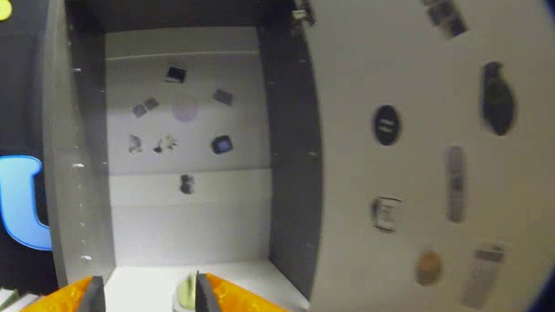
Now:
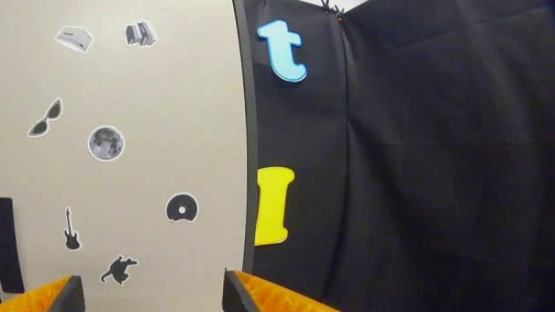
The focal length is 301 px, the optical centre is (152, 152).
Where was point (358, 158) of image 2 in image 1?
hidden
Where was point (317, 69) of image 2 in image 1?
hidden
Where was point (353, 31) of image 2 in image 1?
hidden
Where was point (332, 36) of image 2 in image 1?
hidden
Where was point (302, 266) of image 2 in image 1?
hidden
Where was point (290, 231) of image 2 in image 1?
hidden
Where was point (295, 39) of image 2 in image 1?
hidden
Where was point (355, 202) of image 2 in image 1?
hidden
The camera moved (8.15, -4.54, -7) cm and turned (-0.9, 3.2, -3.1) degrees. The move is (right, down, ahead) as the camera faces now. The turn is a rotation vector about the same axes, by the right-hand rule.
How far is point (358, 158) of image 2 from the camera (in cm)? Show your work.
Match in image 1: hidden, so can't triangulate
Estimated depth: about 88.3 cm
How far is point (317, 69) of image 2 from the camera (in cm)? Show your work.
Match in image 1: hidden, so can't triangulate
Estimated depth: about 89.1 cm
